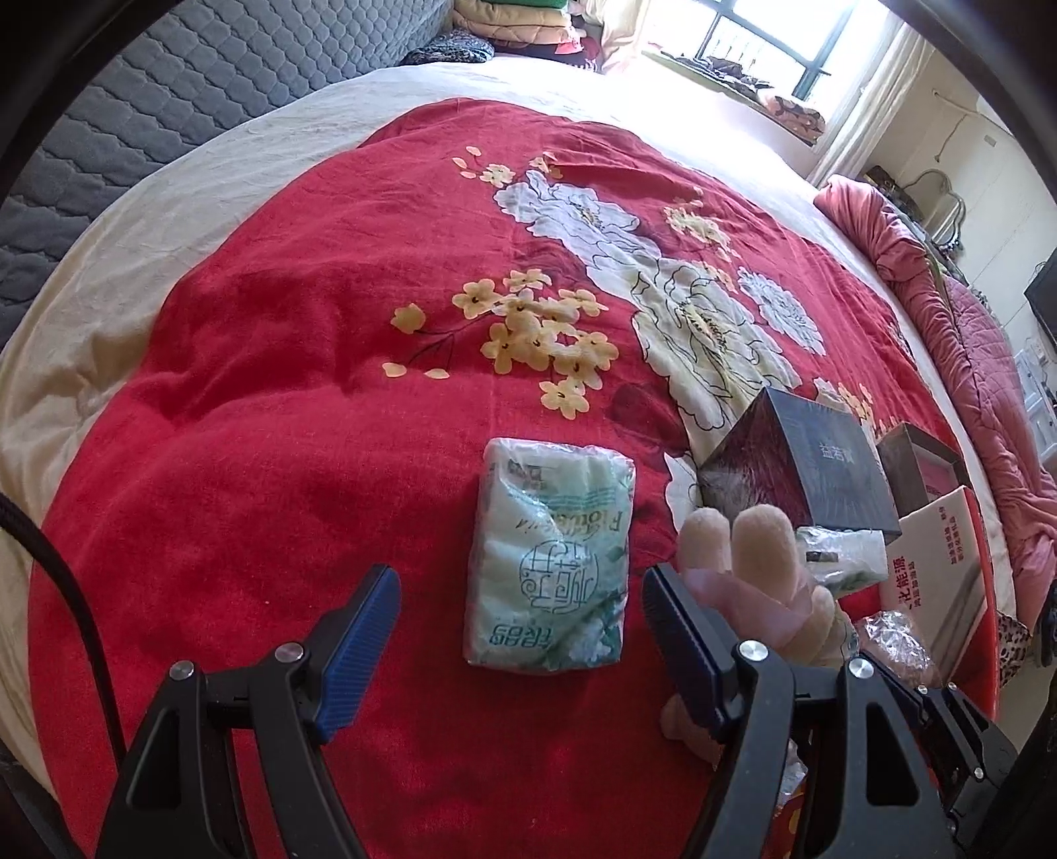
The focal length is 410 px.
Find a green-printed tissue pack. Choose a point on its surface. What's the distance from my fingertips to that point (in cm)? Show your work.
Where the fingertips would meet: pixel (523, 568), depth ≈ 13.1 cm
Green-printed tissue pack: pixel (552, 562), depth ≈ 12.2 cm
Ahead = object depth - fingertip depth = 12.2 - 13.1 = -0.9 cm
Right of the fingertips ≈ 0.9 cm
Down from the fingertips ≈ -0.4 cm
Total distance = √(ahead² + right² + down²) = √((-0.9)² + 0.9² + (-0.4)²) = 1.3 cm
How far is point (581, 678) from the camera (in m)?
0.134
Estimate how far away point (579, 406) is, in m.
0.192
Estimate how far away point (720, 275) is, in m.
0.303
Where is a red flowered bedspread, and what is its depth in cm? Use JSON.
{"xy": [265, 463], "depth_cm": 12.7}
